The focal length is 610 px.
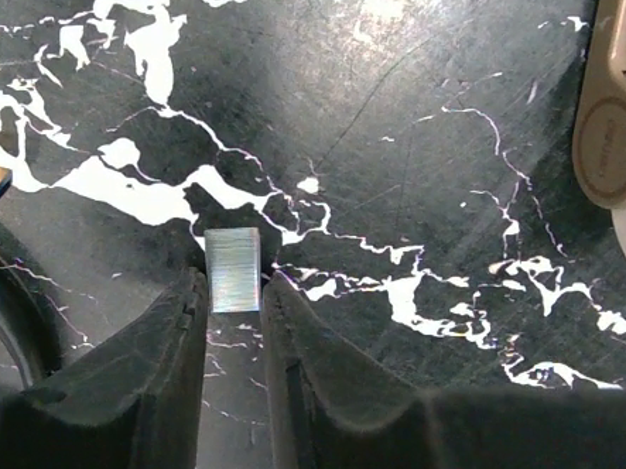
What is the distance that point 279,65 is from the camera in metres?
0.129

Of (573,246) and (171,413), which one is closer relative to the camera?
(171,413)

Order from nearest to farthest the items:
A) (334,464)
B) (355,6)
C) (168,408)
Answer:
(334,464), (168,408), (355,6)

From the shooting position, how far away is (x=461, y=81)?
0.137 meters

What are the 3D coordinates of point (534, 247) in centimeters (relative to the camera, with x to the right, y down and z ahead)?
(5.4, 0.3, 15.8)

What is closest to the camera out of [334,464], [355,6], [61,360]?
[334,464]

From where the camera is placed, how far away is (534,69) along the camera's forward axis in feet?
0.454

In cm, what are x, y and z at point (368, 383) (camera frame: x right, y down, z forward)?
(0.7, 1.9, 8.2)

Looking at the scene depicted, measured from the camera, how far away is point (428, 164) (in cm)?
14.4

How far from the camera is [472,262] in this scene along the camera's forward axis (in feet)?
0.516

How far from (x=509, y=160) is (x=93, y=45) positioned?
9.7 cm

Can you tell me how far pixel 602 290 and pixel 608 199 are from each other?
40mm

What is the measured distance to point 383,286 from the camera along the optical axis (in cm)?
15.7

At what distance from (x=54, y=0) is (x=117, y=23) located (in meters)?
0.013

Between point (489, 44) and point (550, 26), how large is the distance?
0.013 metres

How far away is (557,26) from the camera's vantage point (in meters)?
0.135

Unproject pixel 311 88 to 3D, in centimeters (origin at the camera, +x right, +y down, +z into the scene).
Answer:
(-0.1, -3.2, 13.2)

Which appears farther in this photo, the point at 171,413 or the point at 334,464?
the point at 171,413

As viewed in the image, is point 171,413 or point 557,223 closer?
point 171,413

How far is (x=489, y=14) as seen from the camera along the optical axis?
131mm

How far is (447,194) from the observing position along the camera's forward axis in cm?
14.8

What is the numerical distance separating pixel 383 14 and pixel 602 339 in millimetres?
107
